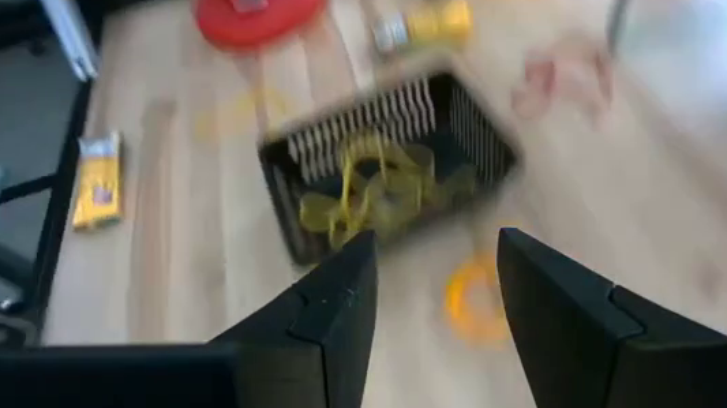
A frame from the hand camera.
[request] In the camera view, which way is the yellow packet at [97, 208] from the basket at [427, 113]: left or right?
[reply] left
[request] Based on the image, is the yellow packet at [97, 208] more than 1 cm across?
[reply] yes
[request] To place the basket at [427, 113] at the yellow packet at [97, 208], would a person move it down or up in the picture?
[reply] down
